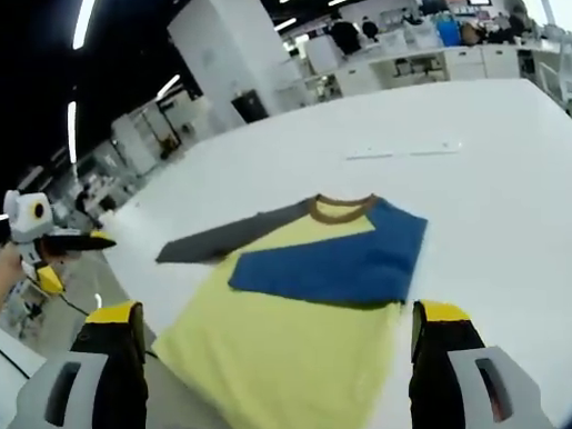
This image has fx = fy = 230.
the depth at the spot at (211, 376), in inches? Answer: 10.4 inches
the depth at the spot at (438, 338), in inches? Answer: 2.8 inches
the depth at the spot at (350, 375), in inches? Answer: 8.2 inches
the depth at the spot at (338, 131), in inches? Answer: 29.0 inches
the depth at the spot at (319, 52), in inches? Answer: 80.3 inches
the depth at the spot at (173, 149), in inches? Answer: 218.4 inches
